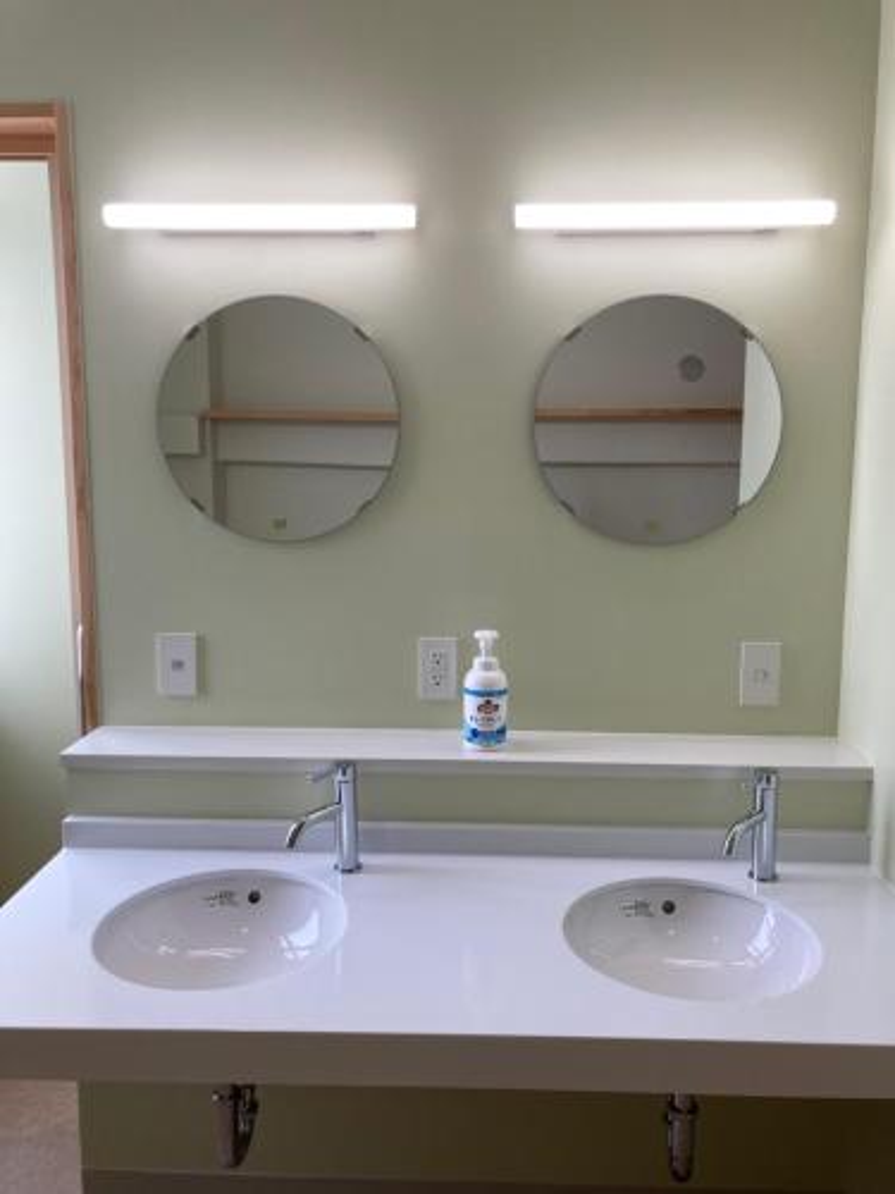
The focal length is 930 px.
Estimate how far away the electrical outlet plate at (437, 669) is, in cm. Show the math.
Opposite edges: (436, 636), (436, 701)
Physical size: about 12.3 cm
Size in the image = 701 - 636 = 65 px
Depth = focal length * physical size / size in the image = 930 * 12.3 / 65 = 176.0 cm
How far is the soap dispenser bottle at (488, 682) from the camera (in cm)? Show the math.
Opposite edges: (486, 629), (486, 748)
Physical size: about 21.1 cm
Size in the image = 748 - 629 = 119 px
Depth = focal length * physical size / size in the image = 930 * 21.1 / 119 = 164.9 cm
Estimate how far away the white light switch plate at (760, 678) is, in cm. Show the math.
Opposite edges: (760, 641), (758, 707)
Physical size: about 12.3 cm
Size in the image = sqrt((760 - 758)^2 + (707 - 641)^2) = 66 px
Depth = focal length * physical size / size in the image = 930 * 12.3 / 66 = 173.3 cm
